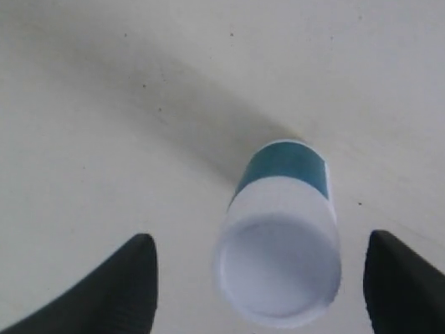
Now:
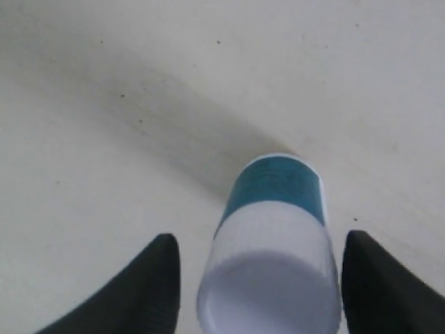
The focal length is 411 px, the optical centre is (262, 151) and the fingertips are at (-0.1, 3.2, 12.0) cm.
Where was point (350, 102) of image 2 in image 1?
[354, 92]
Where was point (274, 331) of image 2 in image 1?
[282, 288]
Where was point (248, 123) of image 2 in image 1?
[258, 110]
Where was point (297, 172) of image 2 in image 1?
[304, 154]
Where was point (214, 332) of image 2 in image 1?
[227, 288]
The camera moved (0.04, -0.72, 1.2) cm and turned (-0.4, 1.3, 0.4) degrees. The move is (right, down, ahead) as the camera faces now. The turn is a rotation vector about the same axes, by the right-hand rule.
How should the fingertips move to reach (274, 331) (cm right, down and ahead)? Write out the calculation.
Same point in image 1: (282, 288)
Lens distortion: small
With the camera's turn undone = (282, 288) rotated by (0.4, -1.3, -0.4) degrees = (274, 285)
Shift in y = 285 - 331 = -46 px
Pixels from centre = 285 - 151 = 134 px
Depth = (focal length * move down - pixels from centre * move ahead) / shift = (411 * (-0.72) - 134 * 1.2) / (-46) = (-295.92 - 160.8) / (-46) = -456.72 / (-46) = 9.9 cm
Right of the camera = (x - centre x) * depth / focal length = (274 - 262) * 9.9 / 411 = 0.3 cm
Down from the camera = (y - centre y) * depth / focal length = (331 - 151) * 9.9 / 411 = 4.3 cm
From the fingertips = (right, down, depth) - fingertips = (0.3, 4.3, 9.9) - (-0.1, 3.2, 12.0) = (0.4, 1.1, -2.1) cm
Between the fingers? yes
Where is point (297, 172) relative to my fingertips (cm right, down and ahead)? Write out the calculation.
Same point in image 1: (304, 154)
Lens distortion: small
With the camera's turn undone = (304, 154) rotated by (0.4, -1.3, -0.4) degrees = (295, 151)
Shift in y = 151 - 172 = -21 px
Pixels from centre = 151 - 151 = 0 px
Depth = (focal length * move down - pixels from centre * move ahead) / shift = (411 * (-0.72) - 0 * 1.2) / (-21) = (-295.92 - 0) / (-21) = -295.92 / (-21) = 14.1 cm
Right of the camera = (x - centre x) * depth / focal length = (297 - 262) * 14.1 / 411 = 1.2 cm
Down from the camera = (y - centre y) * depth / focal length = (172 - 151) * 14.1 / 411 = 0.7 cm
From the fingertips = (right, down, depth) - fingertips = (1.2, 0.7, 14.1) - (-0.1, 3.2, 12.0) = (1.3, -2.5, 2.1) cm
Between the fingers? no
